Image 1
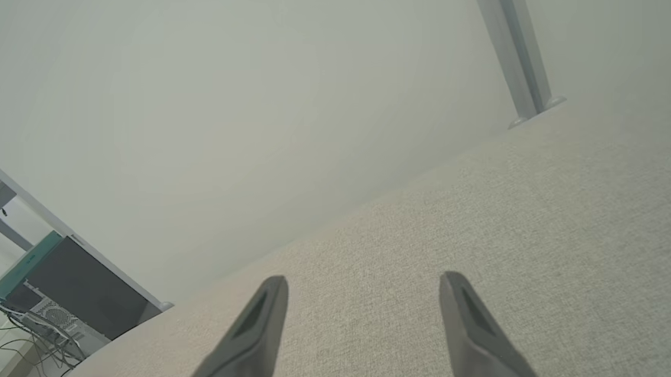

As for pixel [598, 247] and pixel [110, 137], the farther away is pixel [110, 137].
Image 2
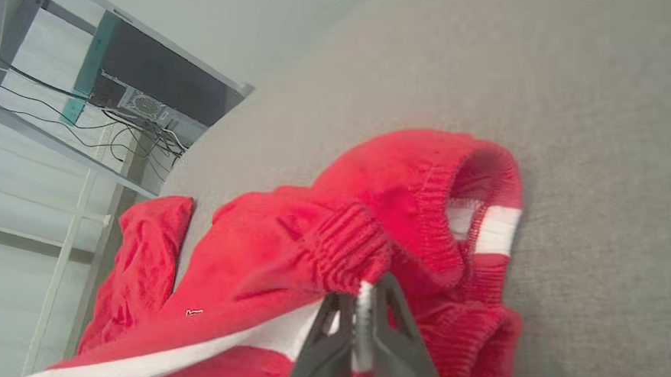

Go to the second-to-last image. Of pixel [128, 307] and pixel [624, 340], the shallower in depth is pixel [624, 340].
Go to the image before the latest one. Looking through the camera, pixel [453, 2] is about 62.7 cm away.
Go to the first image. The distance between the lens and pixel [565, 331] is 19.4 cm.
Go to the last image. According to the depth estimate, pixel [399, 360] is 6.9 cm from the camera.
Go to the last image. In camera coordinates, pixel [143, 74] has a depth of 130.1 cm.
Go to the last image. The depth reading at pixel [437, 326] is 12.8 cm.
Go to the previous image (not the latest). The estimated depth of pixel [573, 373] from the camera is 17.5 cm.
